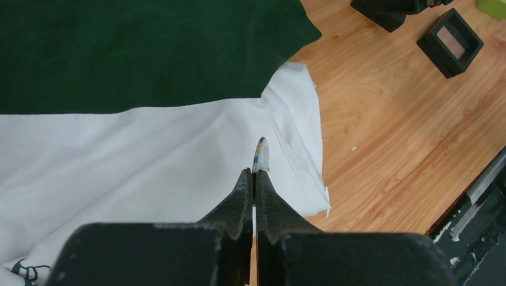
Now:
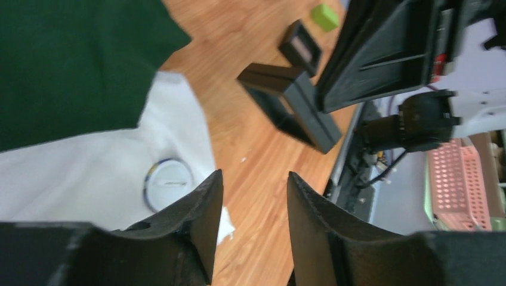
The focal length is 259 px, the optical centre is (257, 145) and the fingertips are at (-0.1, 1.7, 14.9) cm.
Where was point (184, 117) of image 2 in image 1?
[301, 99]
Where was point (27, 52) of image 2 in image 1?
[205, 46]
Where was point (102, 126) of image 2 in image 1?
[237, 94]
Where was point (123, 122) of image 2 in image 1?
[251, 93]
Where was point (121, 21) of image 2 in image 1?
[265, 22]
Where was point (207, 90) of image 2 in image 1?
[329, 81]
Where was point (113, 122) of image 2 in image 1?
[244, 92]
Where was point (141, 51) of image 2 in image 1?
[276, 45]
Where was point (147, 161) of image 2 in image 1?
[266, 125]
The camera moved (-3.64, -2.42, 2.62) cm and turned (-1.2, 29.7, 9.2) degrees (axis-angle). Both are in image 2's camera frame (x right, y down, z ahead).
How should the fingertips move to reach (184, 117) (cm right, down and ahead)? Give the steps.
Match in image 1: (301, 99)
Lens distortion: small
Corrected for the turn = (301, 99) rotated by (1.2, -29.7, -9.2) degrees = (154, 95)
Disparity in x = 154 - 184 = -30 px
Pixels from centre = 154 - 257 = -103 px
Depth = (focal length * move right - pixels from centre * move ahead) / disparity = (259 * (-3.64) - (-103) * 2.62) / (-30) = (-942.76 - (-269.86)) / (-30) = -672.9 / (-30) = 22.4 cm
Right of the camera = (x - centre x) * depth / focal length = (184 - 257) * 22.4 / 259 = -6.3 cm
Down from the camera = (y - centre y) * depth / focal length = (117 - 145) * 22.4 / 259 = -2.4 cm
Offset = (right, down, depth) - fingertips = (-6.3, -2.4, 22.4) - (-0.1, 1.7, 14.9) = (-6.2, -4.1, 7.5) cm
Would the fingertips close on that exact spot? no
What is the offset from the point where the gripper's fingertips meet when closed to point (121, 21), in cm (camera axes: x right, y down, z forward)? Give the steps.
Match in image 1: (265, 22)
Lens distortion: small, but the shift is too small to rely on once the turn is undone
Depth by eye ≈ 19.5 cm
Right of the camera ≈ -10.4 cm
Down from the camera ≈ -9.5 cm
Offset = (right, down, depth) - fingertips = (-10.4, -9.5, 19.5) - (-0.1, 1.7, 14.9) = (-10.3, -11.2, 4.6) cm
Would the fingertips close on that exact spot? no
